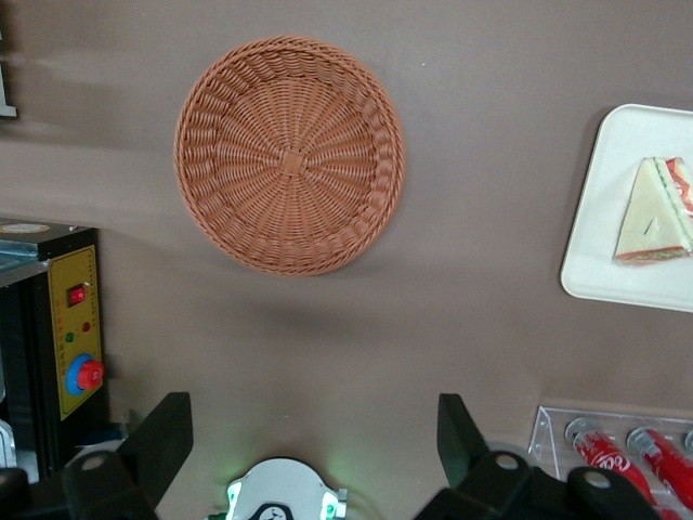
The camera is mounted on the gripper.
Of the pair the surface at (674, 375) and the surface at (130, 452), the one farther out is the surface at (674, 375).
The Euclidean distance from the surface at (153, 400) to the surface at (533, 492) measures 710 mm.
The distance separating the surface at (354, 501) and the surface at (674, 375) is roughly 549 mm.
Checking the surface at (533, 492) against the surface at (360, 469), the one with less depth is the surface at (533, 492).
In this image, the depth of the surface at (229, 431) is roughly 694 mm.
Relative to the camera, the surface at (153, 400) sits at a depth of 684 mm.
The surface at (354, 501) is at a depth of 721 mm.
